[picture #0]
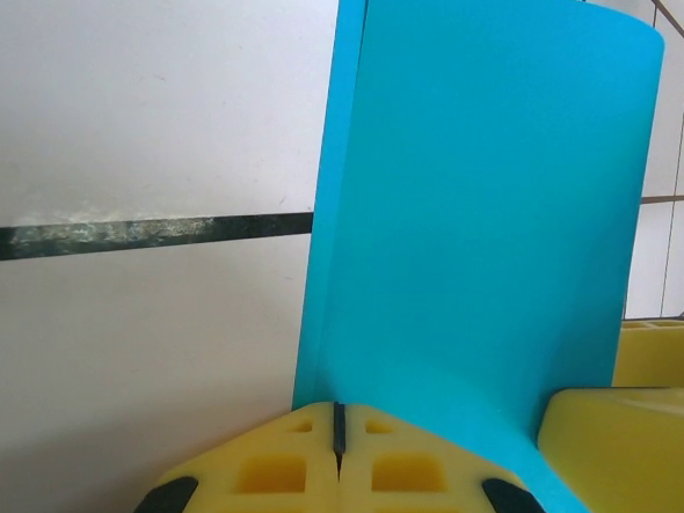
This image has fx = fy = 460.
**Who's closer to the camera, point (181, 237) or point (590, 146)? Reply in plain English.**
Of point (181, 237) and point (590, 146), the one in front from the camera's view is point (181, 237).

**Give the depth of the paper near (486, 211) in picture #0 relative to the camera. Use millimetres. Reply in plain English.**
The z-distance from the camera to the paper near (486, 211) in picture #0 is 107 mm.

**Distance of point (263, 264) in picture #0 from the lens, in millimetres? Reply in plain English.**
The z-distance from the camera to point (263, 264) in picture #0 is 80 mm.

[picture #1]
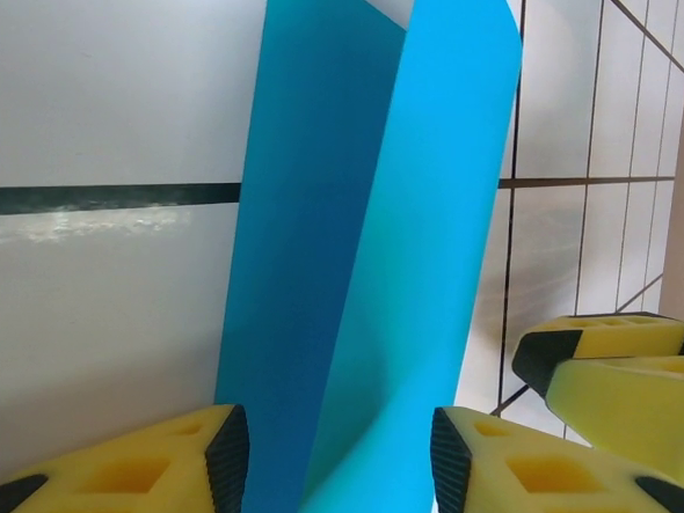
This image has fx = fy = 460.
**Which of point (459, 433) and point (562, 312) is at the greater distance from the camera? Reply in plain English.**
Measured from the camera, the farther of point (459, 433) and point (562, 312) is point (562, 312).

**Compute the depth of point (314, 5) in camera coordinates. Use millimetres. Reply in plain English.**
Point (314, 5) lies at roughly 100 mm from the camera.

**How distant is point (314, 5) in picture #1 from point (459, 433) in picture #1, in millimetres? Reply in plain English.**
Taking depth into account, point (459, 433) in picture #1 and point (314, 5) in picture #1 are 92 mm apart.

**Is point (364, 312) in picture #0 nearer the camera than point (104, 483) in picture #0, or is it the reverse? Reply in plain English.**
When point (364, 312) in picture #0 and point (104, 483) in picture #0 are compared by distance to the camera, the closer is point (104, 483) in picture #0.

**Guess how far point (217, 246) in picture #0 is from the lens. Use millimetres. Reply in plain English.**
Judging by eye, point (217, 246) in picture #0 is 73 mm from the camera.

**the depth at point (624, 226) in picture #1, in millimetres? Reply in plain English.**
Point (624, 226) in picture #1 has a depth from the camera of 338 mm.

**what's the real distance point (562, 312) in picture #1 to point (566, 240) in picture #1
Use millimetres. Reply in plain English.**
From point (562, 312) in picture #1 to point (566, 240) in picture #1 it is 41 mm.

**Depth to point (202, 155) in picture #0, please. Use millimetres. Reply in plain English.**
The distance between the lens and point (202, 155) in picture #0 is 70 mm.

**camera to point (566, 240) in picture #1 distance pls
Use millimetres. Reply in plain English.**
The scene depth at point (566, 240) in picture #1 is 246 mm.

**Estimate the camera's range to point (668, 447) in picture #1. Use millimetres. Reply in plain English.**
Measured from the camera, point (668, 447) in picture #1 is 112 mm away.

